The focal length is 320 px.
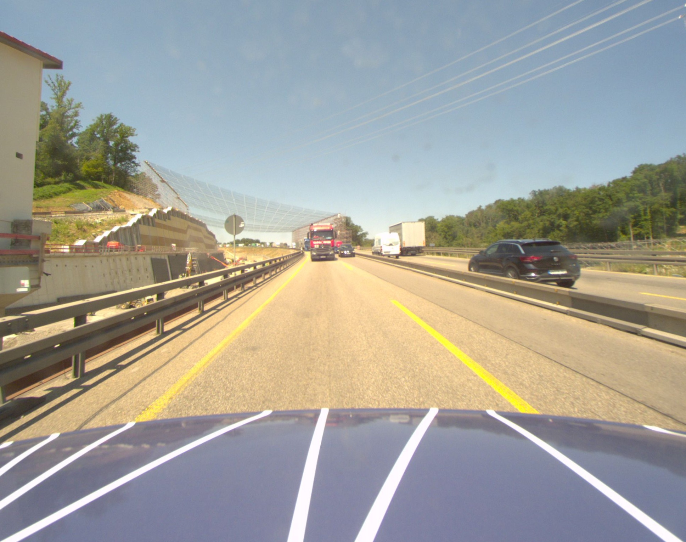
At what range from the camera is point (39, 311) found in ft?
116

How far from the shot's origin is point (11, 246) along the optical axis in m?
9.87

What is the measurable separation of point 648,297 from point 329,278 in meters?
11.5

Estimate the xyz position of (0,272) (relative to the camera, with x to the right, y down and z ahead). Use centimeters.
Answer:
(-990, 4, 880)

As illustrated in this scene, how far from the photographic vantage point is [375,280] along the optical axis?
14.7 m

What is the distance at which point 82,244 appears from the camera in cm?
5092

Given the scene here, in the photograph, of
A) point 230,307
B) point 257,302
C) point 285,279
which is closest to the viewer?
point 230,307

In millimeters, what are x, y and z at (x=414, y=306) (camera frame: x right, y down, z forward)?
(1848, 911, 8642)

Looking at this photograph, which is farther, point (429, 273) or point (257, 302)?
point (429, 273)

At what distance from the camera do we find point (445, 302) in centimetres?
907

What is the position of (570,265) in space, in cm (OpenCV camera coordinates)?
(554, -15, 824)

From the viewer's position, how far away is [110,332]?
4.11 m

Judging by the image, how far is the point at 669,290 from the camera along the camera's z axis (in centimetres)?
985

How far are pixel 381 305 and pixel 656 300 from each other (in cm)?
675

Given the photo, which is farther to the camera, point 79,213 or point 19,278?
point 79,213

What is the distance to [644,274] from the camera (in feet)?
46.2

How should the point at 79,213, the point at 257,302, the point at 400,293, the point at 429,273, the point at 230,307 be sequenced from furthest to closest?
the point at 79,213 → the point at 429,273 → the point at 400,293 → the point at 257,302 → the point at 230,307

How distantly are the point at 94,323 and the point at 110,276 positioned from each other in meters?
57.8

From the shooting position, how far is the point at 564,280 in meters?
8.22

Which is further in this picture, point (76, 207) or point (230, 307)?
point (76, 207)

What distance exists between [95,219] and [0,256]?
68591 millimetres

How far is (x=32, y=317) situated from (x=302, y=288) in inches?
1548

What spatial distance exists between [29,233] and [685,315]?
17.6 m
